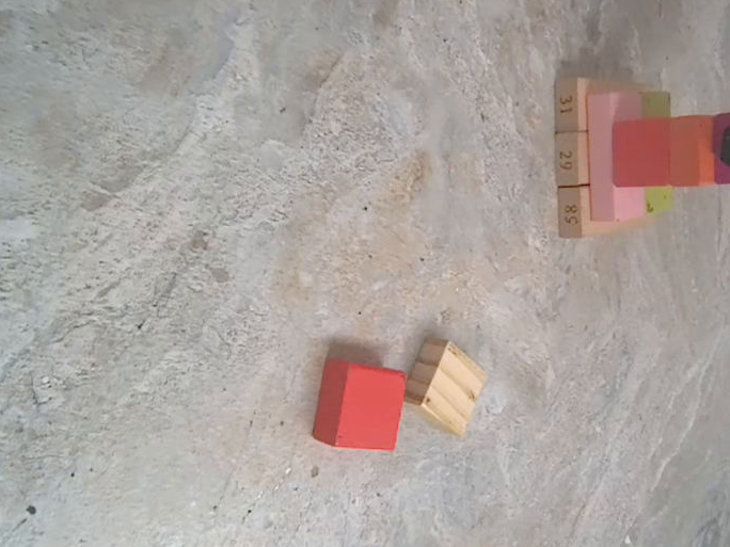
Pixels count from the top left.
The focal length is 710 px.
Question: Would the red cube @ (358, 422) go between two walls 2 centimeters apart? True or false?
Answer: False

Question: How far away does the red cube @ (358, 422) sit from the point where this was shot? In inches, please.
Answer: 10.7 inches

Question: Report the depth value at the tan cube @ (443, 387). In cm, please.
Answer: 30.5 centimeters

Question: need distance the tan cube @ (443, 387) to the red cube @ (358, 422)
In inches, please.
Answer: 1.8 inches

